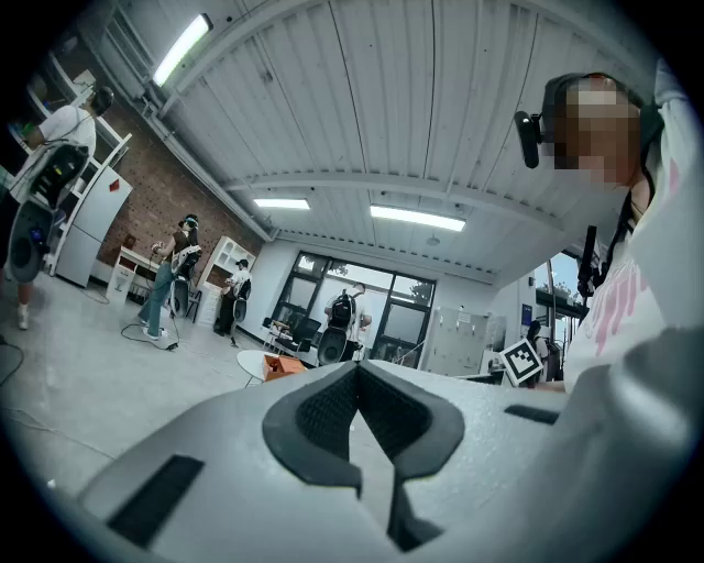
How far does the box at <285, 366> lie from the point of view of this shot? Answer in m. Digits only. 0.83
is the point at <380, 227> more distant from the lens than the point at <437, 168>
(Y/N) Y.
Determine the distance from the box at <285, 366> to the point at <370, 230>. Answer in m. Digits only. 2.98
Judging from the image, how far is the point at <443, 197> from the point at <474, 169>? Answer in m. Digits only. 0.49
